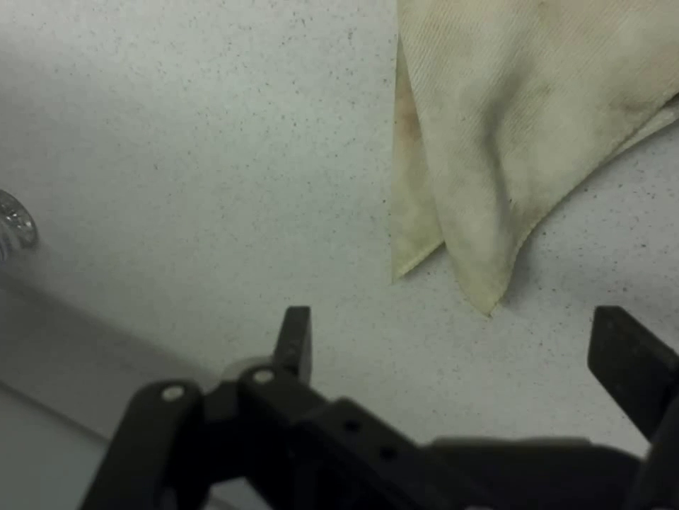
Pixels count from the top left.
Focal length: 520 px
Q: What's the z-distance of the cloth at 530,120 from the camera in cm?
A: 29.0
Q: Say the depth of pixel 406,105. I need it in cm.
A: 32.1
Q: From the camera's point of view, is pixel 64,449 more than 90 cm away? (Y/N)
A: N
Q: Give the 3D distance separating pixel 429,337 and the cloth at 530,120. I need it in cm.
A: 19.7
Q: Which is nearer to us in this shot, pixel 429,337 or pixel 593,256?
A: pixel 593,256
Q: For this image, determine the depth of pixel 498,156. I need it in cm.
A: 30.9
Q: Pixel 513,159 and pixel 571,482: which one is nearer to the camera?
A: pixel 571,482
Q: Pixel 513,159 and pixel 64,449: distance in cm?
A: 51.8
